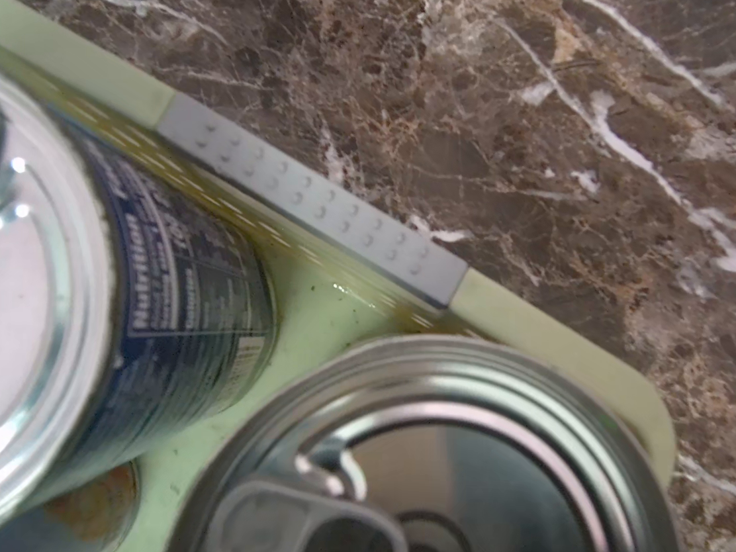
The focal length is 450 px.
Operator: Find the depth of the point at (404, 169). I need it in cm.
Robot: 19cm
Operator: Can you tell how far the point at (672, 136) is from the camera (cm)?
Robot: 19cm
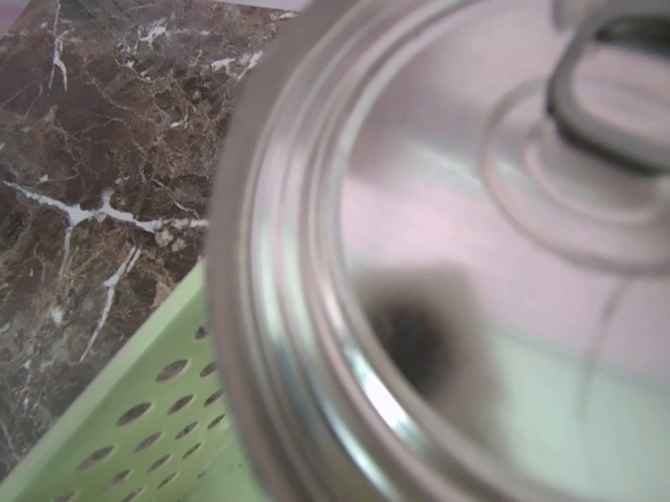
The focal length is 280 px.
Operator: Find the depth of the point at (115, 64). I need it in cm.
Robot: 27cm
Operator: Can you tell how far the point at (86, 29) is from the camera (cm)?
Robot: 30cm
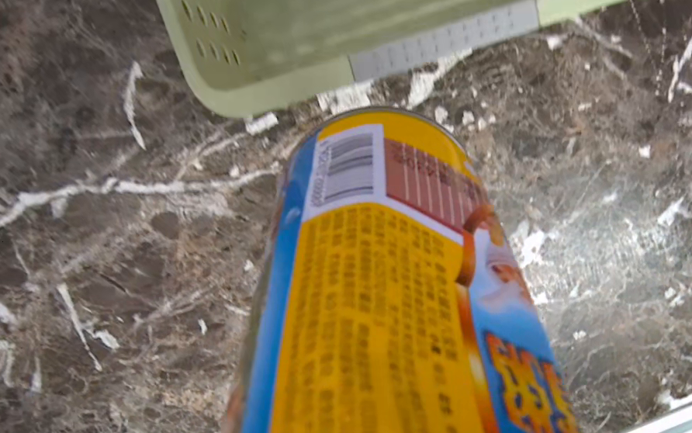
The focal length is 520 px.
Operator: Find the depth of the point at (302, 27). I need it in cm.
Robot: 30cm
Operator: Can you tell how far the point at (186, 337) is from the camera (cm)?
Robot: 34cm
